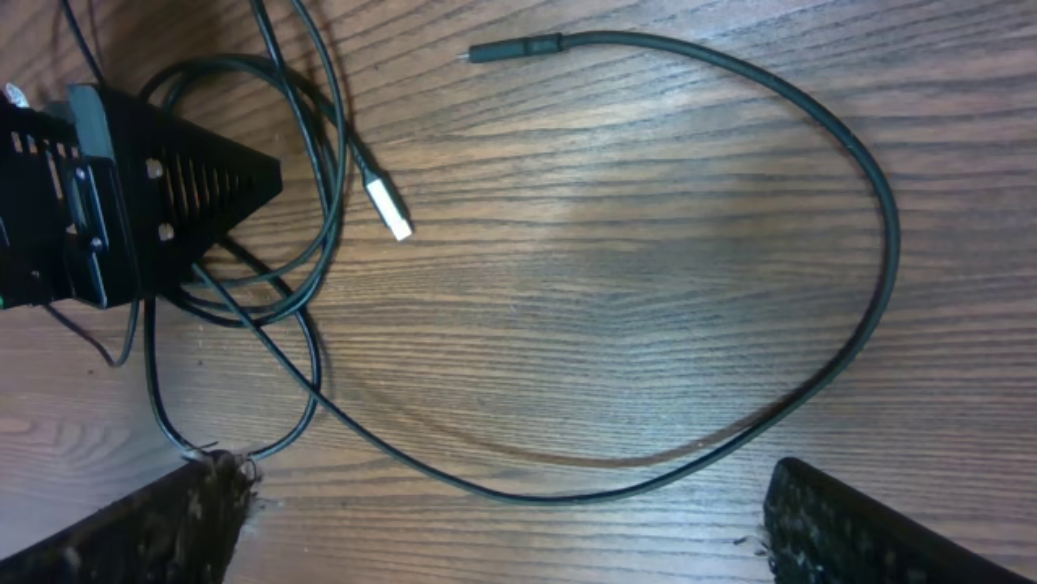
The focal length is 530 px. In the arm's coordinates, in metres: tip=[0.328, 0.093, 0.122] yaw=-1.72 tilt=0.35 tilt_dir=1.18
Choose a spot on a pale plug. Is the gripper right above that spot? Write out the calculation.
Pale plug: pixel (384, 206)
Where the gripper would land: (625, 274)
Gap right in the image ≈ -0.108 m
Gap up in the image ≈ 0.020 m
Image right, in the arm's axes = (cos(yaw), sin(yaw)) = (cos(-1.72), sin(-1.72)) = (-0.149, -0.989)
Image up, in the arm's axes = (-sin(yaw), cos(yaw)) = (0.989, -0.149)
Move = gap right × image right + gap up × image up = -0.108 × (-0.149, -0.989) + 0.020 × (0.989, -0.149) = (0.036, 0.104) m
Target = tip + move = (0.328, 0.093) + (0.036, 0.104) = (0.364, 0.197) m
Distance to move = √(0.036² + 0.104²) = 0.110 m
Lined up (within 0.02 m)? 0.110 ≥ 0.02, so no
